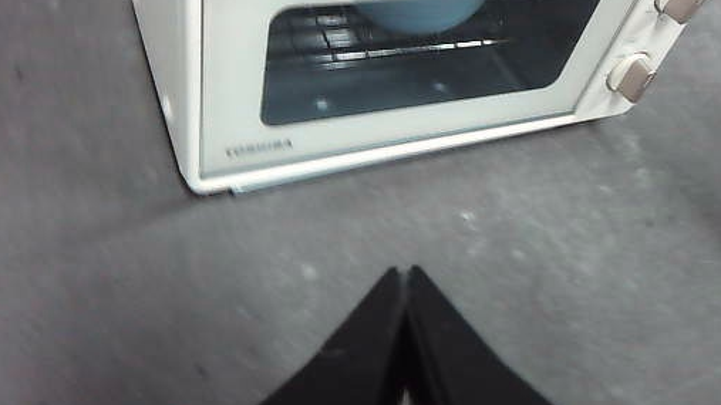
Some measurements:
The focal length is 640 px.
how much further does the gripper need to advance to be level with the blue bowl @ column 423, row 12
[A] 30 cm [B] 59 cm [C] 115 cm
A
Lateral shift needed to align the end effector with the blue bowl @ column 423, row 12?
1 cm right
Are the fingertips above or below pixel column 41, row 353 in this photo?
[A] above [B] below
A
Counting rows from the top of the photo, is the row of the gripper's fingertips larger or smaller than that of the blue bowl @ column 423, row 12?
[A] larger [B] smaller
A
